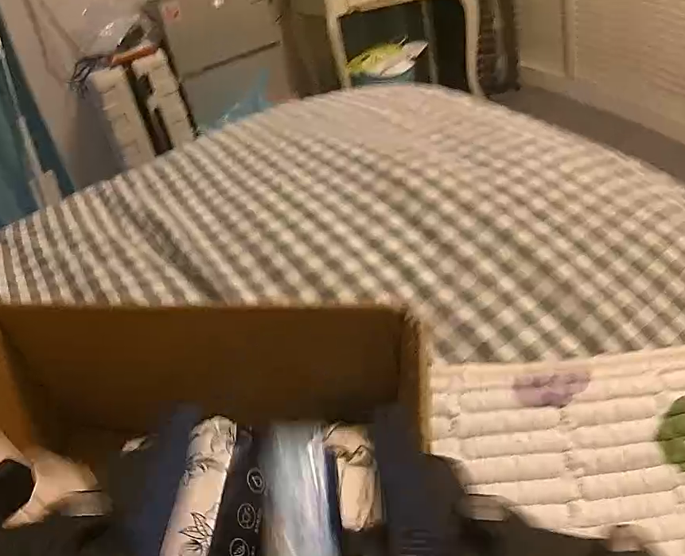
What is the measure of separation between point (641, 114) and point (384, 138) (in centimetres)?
199.2

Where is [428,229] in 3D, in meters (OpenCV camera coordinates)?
(0.065, -0.036, 0.367)

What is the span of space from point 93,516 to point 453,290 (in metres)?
0.28

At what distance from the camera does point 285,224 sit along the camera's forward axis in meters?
0.40

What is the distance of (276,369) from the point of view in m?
0.21

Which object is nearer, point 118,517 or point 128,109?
point 118,517

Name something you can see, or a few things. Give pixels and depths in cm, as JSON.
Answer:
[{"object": "quilt", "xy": [643, 467], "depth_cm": 21.1}]

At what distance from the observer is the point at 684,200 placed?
1.128 feet

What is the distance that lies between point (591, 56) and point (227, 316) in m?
2.37

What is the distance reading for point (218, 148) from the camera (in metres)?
0.53

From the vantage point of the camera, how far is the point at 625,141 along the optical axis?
1754mm

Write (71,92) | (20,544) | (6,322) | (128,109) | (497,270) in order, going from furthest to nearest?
(71,92) > (128,109) > (497,270) > (6,322) > (20,544)

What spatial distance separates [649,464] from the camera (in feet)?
0.69

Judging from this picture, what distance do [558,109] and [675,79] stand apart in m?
0.61

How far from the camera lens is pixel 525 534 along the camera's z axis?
7.7cm

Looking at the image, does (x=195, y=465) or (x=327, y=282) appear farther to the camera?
(x=327, y=282)

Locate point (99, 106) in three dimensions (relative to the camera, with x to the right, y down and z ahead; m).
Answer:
(-0.825, -0.600, 1.475)

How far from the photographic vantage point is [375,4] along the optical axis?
170.7 centimetres
